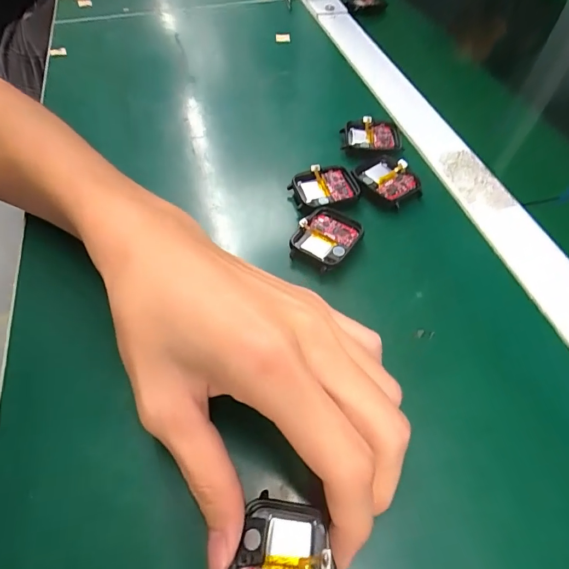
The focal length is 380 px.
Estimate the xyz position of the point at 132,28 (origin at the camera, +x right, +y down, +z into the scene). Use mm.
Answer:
(-180, -302, 454)

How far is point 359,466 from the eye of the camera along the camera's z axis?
0.126 metres

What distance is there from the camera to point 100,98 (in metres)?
0.550

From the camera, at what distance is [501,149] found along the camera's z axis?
2.504 ft

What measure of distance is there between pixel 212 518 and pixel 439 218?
0.225 meters

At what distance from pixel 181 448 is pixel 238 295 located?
0.210 ft

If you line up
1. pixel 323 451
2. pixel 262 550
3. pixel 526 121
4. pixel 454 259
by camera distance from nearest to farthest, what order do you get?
pixel 323 451, pixel 262 550, pixel 454 259, pixel 526 121

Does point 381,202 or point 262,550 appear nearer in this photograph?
point 262,550

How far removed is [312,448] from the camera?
128 mm

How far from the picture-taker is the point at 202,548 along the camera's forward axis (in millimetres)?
162

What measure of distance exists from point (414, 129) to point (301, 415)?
56.4 centimetres

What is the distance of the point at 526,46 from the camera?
1167mm

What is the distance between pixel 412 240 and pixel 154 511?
0.209 m

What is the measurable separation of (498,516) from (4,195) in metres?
0.339

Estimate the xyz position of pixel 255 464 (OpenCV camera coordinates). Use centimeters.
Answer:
(-1.4, 8.9, 19.0)

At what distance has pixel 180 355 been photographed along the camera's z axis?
0.147 metres

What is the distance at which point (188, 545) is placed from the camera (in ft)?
0.536

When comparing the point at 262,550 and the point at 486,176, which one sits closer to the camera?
the point at 262,550

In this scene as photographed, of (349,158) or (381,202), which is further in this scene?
(349,158)

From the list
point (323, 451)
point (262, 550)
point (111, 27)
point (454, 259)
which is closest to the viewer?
point (323, 451)

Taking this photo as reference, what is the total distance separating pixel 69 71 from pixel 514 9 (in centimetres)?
125.7

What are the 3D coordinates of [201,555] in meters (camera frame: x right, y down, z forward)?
(-0.035, 0.113, 0.161)

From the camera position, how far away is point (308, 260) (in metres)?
0.238
